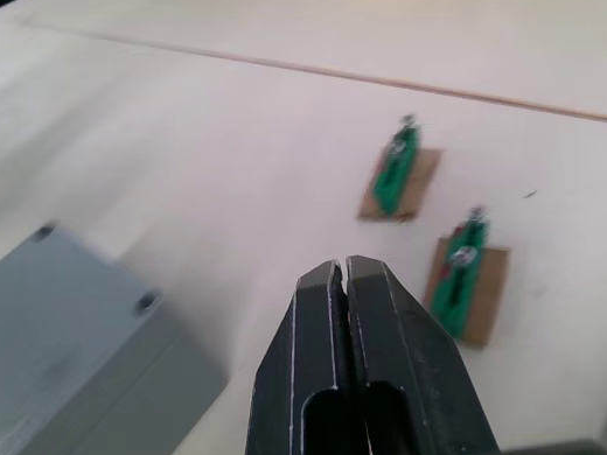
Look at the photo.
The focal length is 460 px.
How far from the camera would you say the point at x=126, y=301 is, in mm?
127 millimetres.
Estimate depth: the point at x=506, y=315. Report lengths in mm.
155 millimetres.
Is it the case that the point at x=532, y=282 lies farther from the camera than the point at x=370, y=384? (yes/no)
Yes.
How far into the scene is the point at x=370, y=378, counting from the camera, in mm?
62 millimetres.
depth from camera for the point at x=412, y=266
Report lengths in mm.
176 millimetres.
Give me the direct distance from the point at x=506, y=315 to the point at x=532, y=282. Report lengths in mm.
18 millimetres.
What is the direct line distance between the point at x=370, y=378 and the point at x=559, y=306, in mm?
122 millimetres.
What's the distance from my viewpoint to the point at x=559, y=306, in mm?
154 millimetres.
